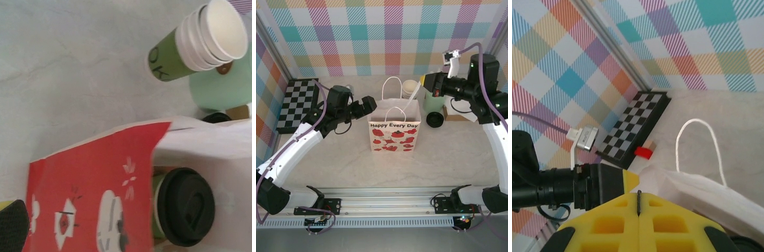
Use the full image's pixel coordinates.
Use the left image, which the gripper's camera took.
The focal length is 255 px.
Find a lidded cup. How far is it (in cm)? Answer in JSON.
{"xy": [185, 215], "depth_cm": 27.6}
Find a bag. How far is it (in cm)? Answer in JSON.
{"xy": [86, 212], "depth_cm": 17.7}
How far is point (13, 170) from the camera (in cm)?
29.7
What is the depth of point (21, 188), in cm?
29.8
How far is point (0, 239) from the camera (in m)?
0.078
